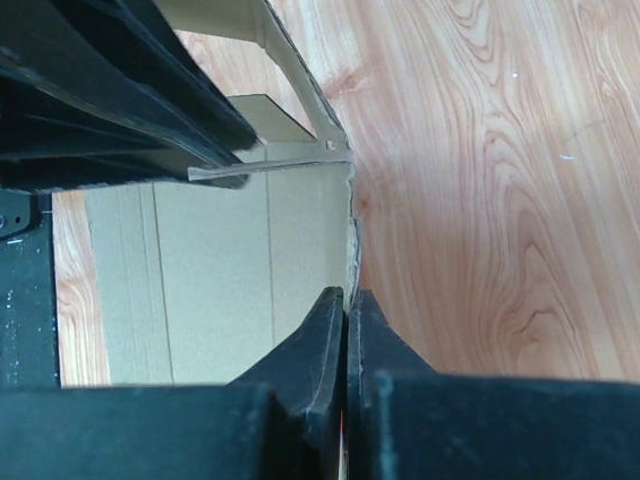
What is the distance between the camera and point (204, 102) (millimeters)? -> approx. 162 mm
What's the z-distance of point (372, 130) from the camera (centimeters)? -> approx. 33.8 cm
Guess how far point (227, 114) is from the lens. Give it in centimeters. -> approx. 16.8 cm
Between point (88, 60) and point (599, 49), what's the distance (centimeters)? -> approx. 29.4 cm
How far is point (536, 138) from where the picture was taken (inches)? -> approx. 11.6 in
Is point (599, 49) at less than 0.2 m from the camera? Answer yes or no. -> no
